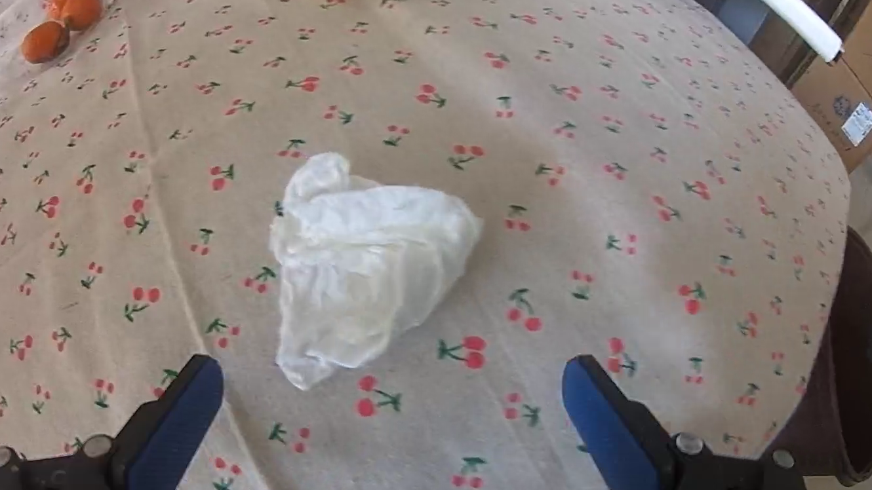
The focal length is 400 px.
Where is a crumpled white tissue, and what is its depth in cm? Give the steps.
Pixel: (370, 267)
Endpoints: (320, 382), (392, 185)
Span in the image = √((392 − 320)² + (382 − 185)²) = 210 px
Actual span ≈ 7.0 cm
Distance from the camera = focal length × actual span ÷ span in the image = 400 × 7.0 ÷ 210 = 13.3 cm
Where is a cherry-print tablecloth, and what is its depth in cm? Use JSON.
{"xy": [540, 228], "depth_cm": 16.2}
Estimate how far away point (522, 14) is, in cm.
22.5
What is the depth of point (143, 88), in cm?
19.0
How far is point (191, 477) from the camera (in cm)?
11.2
